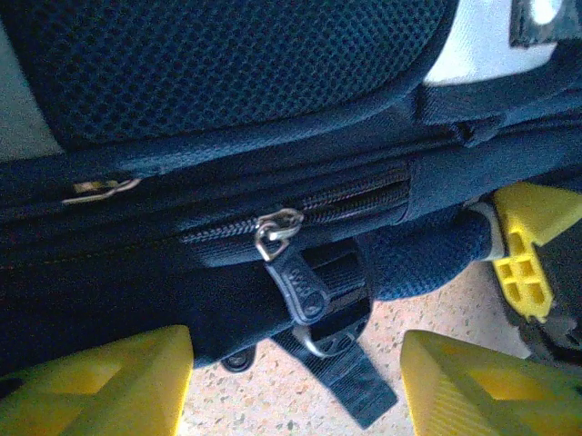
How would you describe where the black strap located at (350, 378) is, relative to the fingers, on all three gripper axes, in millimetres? Move 27 mm right, 79 mm down and 53 mm forward.
